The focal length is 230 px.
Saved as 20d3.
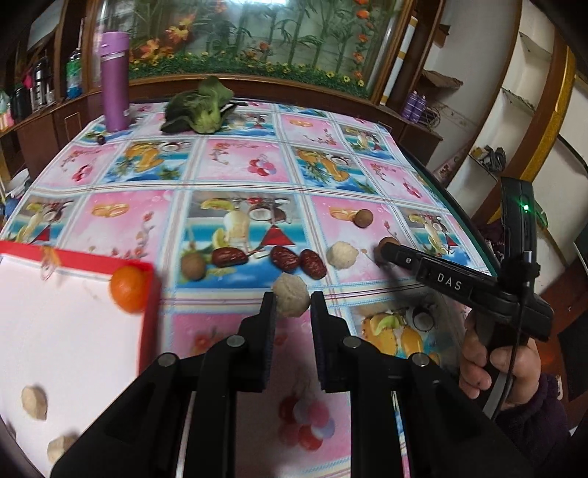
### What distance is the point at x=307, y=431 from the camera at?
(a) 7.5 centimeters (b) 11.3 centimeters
(b) 11.3 centimeters

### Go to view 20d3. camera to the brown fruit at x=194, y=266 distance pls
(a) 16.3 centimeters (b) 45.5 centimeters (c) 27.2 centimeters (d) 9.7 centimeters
(a) 16.3 centimeters

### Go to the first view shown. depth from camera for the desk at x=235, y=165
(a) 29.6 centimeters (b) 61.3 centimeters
(a) 29.6 centimeters

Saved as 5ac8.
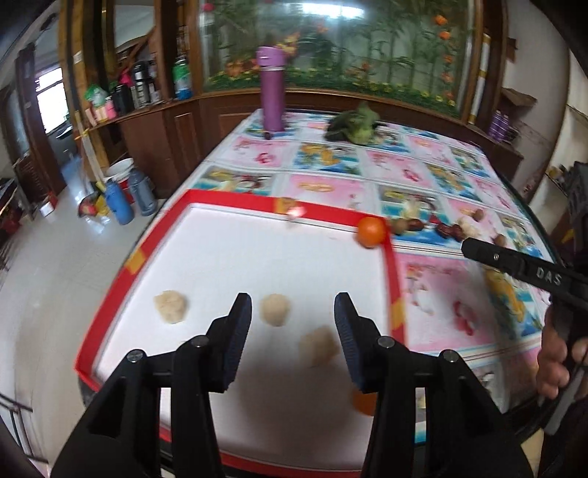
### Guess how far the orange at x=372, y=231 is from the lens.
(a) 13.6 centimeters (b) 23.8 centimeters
(b) 23.8 centimeters

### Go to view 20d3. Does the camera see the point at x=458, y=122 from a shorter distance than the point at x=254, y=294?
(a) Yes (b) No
(b) No

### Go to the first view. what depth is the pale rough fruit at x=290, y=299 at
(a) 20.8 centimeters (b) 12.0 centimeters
(b) 12.0 centimeters

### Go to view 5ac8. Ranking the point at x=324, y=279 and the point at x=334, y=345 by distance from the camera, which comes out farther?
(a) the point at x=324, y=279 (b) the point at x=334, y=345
(a) the point at x=324, y=279

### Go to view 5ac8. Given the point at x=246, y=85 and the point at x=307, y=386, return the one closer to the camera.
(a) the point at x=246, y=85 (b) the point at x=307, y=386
(b) the point at x=307, y=386

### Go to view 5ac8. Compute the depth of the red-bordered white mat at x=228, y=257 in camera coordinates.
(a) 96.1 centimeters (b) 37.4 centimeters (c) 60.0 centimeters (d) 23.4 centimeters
(d) 23.4 centimeters

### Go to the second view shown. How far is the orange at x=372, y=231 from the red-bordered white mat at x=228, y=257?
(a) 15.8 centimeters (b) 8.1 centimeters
(a) 15.8 centimeters

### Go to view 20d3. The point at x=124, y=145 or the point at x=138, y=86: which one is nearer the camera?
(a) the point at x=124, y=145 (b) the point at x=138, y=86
(a) the point at x=124, y=145

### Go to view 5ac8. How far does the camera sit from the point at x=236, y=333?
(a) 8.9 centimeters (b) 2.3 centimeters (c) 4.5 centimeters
(a) 8.9 centimeters

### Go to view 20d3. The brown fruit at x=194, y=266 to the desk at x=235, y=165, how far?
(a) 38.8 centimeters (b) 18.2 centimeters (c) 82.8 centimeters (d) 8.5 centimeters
(b) 18.2 centimeters

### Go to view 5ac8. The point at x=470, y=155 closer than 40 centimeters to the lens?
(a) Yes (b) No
(b) No

